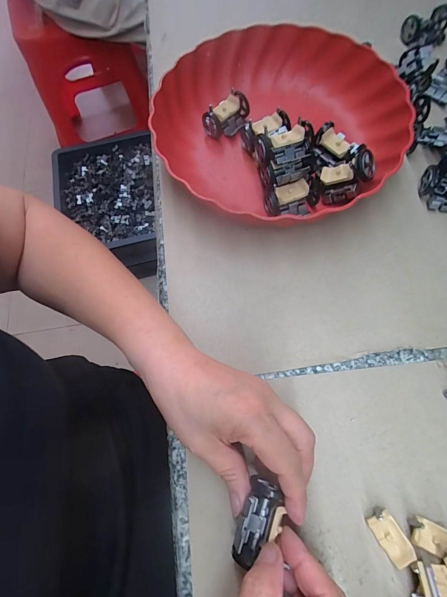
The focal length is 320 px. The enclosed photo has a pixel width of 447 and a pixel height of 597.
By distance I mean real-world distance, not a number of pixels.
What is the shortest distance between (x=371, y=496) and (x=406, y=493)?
0.084ft

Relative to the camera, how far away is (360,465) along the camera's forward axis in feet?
0.78

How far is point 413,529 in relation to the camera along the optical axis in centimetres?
21.6

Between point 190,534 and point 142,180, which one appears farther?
point 142,180

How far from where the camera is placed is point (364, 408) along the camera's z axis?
0.825 ft

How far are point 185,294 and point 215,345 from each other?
0.06m

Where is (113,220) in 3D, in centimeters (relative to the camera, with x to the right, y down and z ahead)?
(-34.9, -24.8, 99.9)

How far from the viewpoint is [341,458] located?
0.24 meters

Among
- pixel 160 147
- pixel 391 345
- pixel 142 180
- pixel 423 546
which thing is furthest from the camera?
pixel 142 180

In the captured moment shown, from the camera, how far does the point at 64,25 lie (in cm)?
104.4

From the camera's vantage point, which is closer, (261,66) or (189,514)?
(189,514)

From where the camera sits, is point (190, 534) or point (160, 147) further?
point (160, 147)

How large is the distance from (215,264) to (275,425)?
0.16 metres

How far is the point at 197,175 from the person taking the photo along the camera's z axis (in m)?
0.34

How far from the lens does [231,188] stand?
1.099ft

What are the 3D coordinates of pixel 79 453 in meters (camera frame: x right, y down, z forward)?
(-0.112, 0.120, 0.245)

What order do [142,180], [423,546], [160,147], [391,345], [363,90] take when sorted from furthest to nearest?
[142,180], [363,90], [160,147], [391,345], [423,546]

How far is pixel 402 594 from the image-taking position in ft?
0.69

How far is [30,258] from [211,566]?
0.27m

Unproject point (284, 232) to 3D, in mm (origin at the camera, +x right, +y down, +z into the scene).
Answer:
(59, -64, 307)

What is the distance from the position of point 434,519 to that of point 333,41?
1.493ft

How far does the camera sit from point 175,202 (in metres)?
0.33

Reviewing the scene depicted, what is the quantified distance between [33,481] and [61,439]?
0.124ft
